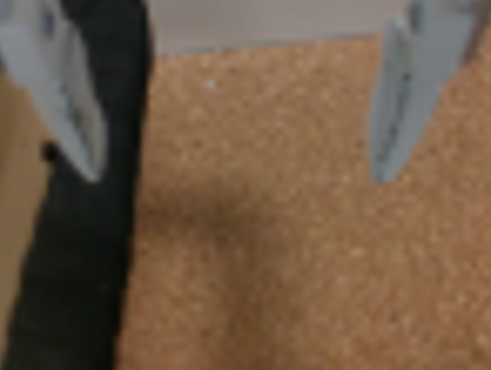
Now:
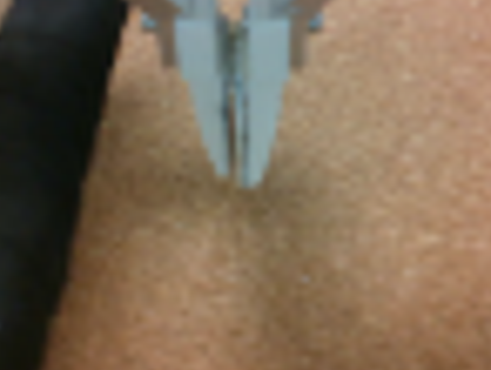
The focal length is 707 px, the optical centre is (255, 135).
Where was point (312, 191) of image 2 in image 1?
[265, 219]
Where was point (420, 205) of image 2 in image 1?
[350, 227]
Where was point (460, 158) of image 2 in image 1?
[379, 190]
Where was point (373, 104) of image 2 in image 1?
[309, 148]
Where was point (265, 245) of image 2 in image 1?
[230, 263]
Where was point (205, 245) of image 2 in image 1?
[180, 265]
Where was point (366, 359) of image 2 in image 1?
[314, 346]
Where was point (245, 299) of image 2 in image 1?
[216, 306]
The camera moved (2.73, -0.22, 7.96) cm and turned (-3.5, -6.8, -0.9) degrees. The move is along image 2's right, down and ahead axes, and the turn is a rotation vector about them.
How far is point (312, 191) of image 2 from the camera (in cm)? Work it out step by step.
In image 1: (265, 219)
Lens distortion: small
Corrected for the turn = (265, 219) rotated by (3.5, 6.8, 0.9) degrees = (348, 177)
Disparity in x = 348 - 312 = 36 px
Pixels from centre = 348 - 255 = 93 px
Depth = (focal length × move right - pixels from centre × move ahead) / disparity = (707 × 2.73 - 93 × 7.96) / 36 = (1930.11 - 740.28) / 36 = 1189.83 / 36 = 33.1 cm
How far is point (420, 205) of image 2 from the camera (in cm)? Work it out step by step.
In image 1: (350, 227)
Lens distortion: small
Corrected for the turn = (350, 227) rotated by (3.5, 6.8, 0.9) degrees = (435, 187)
Disparity in y = 187 - 205 = -18 px
Pixels from centre = 187 - 135 = 52 px
Depth = (focal length × move down - pixels from centre × move ahead) / disparity = (707 × (-0.22) - 52 × 7.96) / (-18) = (-155.54 - 413.92) / (-18) = -569.46 / (-18) = 31.6 cm
